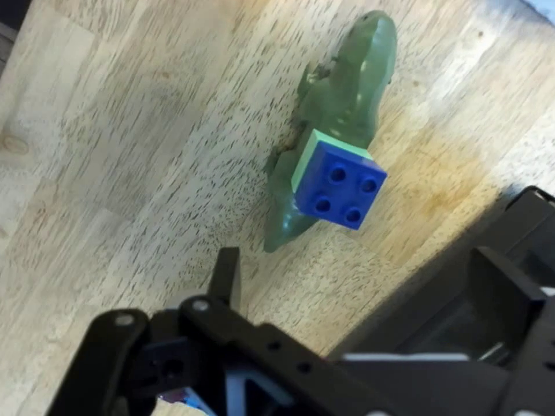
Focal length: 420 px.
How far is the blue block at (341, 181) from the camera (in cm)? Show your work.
Actual span ~ 3.4 cm
Edges: (325, 219), (354, 153)
Span in pixels = sqrt((354 - 325)**2 + (219 - 153)**2) = 72 px
Distance from the camera = focal length * actual span / span in pixels = 420 * 3.4 / 72 = 19.8 cm
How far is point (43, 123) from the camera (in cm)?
26.2
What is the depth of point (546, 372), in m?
0.08
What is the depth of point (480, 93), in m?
0.28
